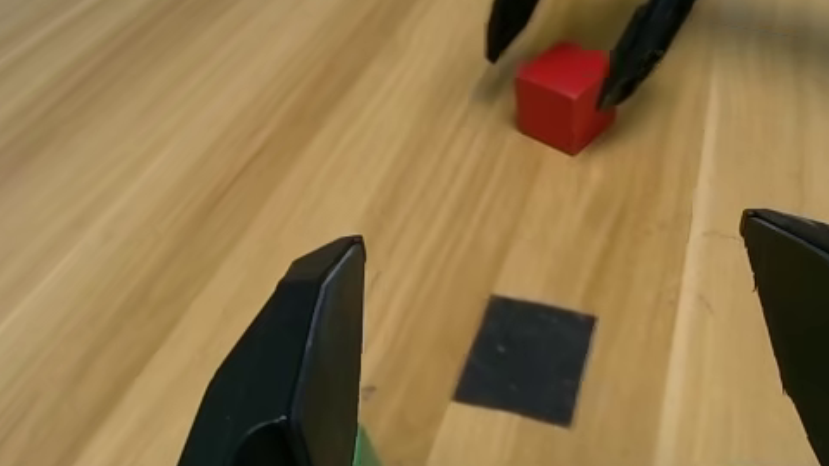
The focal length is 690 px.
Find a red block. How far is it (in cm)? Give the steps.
Location: (558, 85)
Edges: (555, 48), (572, 153)
Size in pixels = √((572 − 555)² + (153 − 48)²) = 106 px
Actual size ≈ 5.9 cm
Distance = focal length × actual size ÷ size in pixels = 690 × 5.9 ÷ 106 = 38.4 cm
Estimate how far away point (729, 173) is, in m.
0.349
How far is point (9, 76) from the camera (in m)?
0.477
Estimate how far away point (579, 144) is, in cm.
36.7
